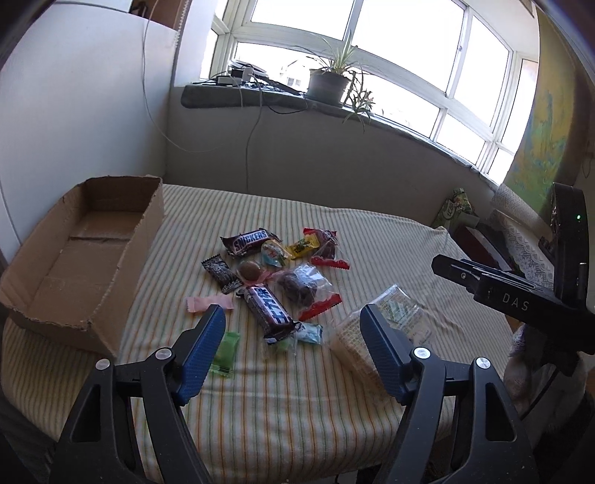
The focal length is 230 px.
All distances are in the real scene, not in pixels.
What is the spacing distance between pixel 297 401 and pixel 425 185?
0.947 metres

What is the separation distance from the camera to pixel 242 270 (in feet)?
0.879

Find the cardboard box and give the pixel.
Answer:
[84, 256]

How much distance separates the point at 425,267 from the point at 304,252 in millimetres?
237

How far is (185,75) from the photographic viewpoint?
573 millimetres

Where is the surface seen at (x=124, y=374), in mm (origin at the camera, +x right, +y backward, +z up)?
(-61, -56, -46)

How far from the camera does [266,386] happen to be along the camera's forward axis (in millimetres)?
173

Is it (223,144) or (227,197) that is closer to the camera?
(227,197)

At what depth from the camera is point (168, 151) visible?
2.140 ft

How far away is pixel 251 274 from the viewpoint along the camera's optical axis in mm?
266

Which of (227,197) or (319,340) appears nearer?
(319,340)

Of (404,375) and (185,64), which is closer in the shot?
(404,375)

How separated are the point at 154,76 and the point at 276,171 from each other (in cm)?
50.6

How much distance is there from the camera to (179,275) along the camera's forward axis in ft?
0.806

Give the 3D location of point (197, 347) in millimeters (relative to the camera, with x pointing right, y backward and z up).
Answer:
(-37, -76, -38)

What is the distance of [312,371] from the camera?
0.637 ft

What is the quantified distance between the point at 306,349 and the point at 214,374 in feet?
0.307

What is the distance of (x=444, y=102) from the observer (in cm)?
120.2
